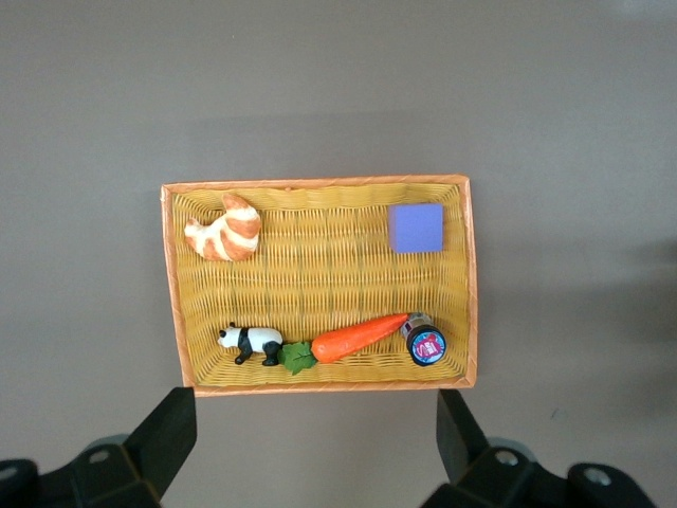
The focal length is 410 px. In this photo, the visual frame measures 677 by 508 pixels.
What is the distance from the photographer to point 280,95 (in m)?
0.569

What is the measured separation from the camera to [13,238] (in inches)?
23.05

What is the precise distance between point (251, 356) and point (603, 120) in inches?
23.85

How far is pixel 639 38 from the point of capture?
566 millimetres

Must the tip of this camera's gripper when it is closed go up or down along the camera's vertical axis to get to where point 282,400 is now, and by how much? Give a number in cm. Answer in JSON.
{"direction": "down", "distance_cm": 15.2}

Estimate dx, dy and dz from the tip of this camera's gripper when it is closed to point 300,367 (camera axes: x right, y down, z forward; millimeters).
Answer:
(-47, 89, 405)

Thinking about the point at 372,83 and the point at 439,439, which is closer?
the point at 439,439

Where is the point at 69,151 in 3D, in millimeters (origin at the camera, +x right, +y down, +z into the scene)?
(-385, -150, 573)

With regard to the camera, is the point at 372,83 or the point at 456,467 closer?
the point at 456,467

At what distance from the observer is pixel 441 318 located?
58.9cm

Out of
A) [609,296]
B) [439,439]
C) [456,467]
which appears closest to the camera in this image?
[456,467]

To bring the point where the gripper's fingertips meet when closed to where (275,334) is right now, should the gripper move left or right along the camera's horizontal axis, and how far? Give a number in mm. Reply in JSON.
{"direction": "left", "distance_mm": 83}

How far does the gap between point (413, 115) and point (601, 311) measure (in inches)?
15.90

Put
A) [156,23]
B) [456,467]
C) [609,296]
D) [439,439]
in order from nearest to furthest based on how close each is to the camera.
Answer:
1. [456,467]
2. [439,439]
3. [156,23]
4. [609,296]

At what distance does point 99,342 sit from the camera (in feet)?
1.983

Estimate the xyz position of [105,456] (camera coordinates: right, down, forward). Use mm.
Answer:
(-60, 51, 104)

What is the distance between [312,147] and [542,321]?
0.424 meters

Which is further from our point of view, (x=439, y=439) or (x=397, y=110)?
(x=397, y=110)

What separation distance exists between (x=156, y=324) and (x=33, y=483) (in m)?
0.545

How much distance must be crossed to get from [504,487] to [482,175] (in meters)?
0.546

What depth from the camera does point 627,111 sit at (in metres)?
0.577

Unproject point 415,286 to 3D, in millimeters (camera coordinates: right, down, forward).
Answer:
(106, 40, 593)

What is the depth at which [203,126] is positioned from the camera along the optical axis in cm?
57.2

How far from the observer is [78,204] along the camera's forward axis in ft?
1.908

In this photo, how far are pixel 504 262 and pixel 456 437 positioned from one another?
52.0cm

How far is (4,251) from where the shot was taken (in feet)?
1.927

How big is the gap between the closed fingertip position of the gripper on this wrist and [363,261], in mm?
432
